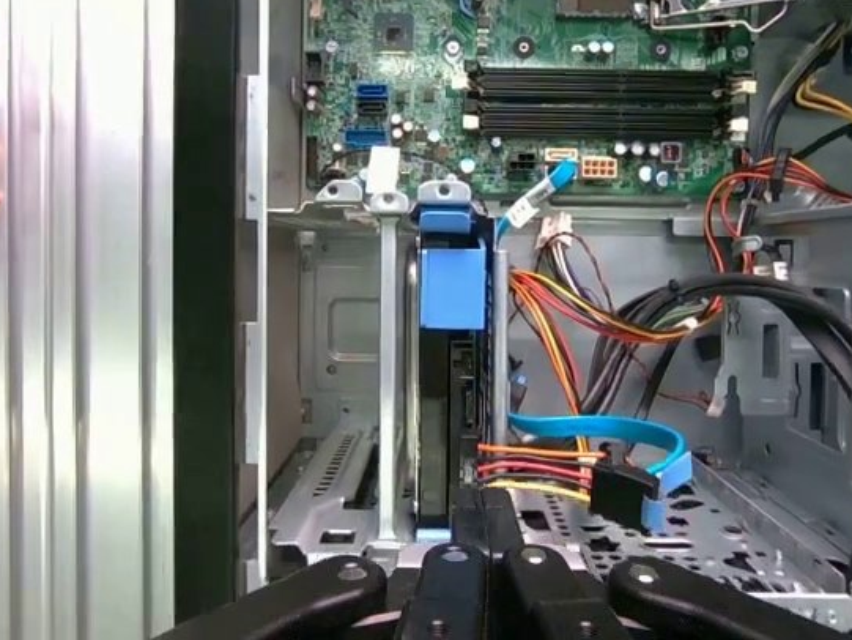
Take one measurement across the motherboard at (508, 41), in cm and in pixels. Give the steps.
Actual size ≈ 24.5 cm
Edge pixels: (306, 41), (751, 41)
Size in pixels = 751 − 306 = 445 px
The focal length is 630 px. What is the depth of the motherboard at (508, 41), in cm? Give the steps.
Depth = focal length × actual size ÷ size in pixels = 630 × 24.5 ÷ 445 = 34.7 cm
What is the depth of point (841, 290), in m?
0.260
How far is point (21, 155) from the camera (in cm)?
36.1
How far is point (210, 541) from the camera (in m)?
0.189
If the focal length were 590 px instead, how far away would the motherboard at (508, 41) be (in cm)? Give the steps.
Depth = focal length × actual size ÷ size in pixels = 590 × 24.5 ÷ 445 = 32.5 cm
